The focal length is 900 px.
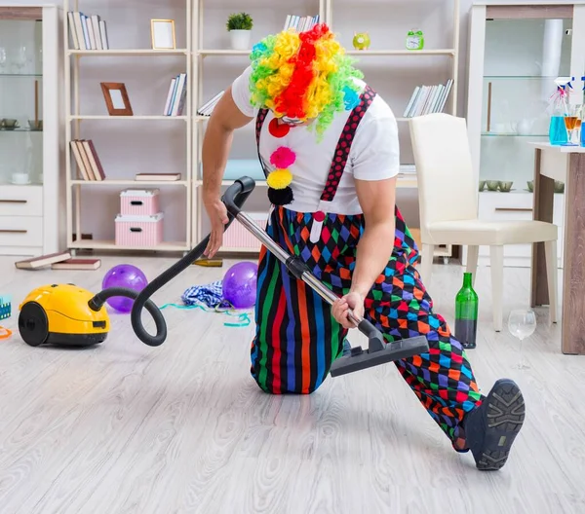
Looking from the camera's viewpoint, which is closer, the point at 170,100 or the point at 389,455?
the point at 389,455

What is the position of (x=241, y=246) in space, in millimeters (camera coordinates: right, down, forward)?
(-296, -59, 5184)

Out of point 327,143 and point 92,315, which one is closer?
point 327,143

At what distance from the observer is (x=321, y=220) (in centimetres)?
223

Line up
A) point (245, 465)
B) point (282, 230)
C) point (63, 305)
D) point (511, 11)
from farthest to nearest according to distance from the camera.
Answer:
point (511, 11), point (63, 305), point (282, 230), point (245, 465)

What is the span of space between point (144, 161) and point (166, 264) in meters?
0.80

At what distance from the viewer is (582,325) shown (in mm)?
3023

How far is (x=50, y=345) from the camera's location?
3.05 m

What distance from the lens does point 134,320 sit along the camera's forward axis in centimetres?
269

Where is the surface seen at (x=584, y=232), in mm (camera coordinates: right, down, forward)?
(972, -83, 2980)

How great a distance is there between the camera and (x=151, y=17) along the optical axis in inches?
210

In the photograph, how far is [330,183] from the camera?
85.2 inches

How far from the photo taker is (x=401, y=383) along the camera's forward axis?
2660mm

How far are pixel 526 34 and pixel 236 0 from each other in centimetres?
168

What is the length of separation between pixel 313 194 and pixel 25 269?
2.84m

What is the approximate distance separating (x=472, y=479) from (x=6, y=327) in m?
2.02

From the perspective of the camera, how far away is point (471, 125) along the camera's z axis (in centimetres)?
504

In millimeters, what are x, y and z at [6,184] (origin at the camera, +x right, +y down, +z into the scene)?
(-1667, -423, 5215)

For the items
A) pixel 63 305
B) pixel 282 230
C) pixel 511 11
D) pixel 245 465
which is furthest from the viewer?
pixel 511 11

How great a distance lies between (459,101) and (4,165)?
2708mm

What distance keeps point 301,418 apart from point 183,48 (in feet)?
11.5

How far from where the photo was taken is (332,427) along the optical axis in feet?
7.45

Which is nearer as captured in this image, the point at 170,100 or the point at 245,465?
the point at 245,465
